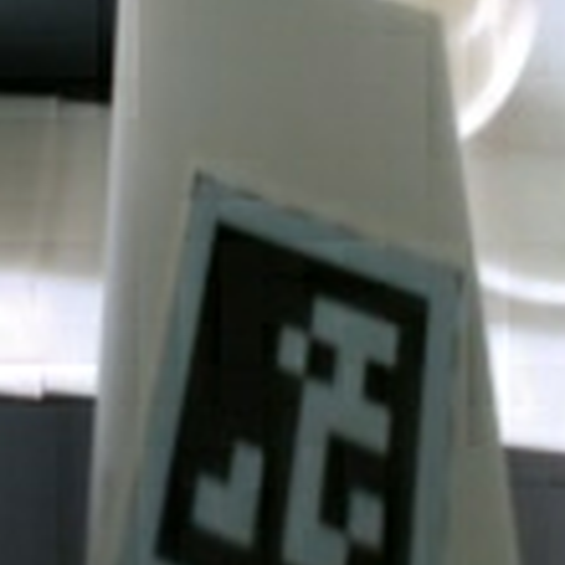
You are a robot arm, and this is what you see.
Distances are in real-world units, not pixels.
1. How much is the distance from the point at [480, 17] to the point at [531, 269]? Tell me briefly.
Just about 1.3 in.
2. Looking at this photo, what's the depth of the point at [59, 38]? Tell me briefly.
Somewhere near 6.6 in.
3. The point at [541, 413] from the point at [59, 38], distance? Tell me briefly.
Around 4.3 in, point to point.
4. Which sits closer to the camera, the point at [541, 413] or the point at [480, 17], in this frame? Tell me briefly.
It's the point at [480, 17].
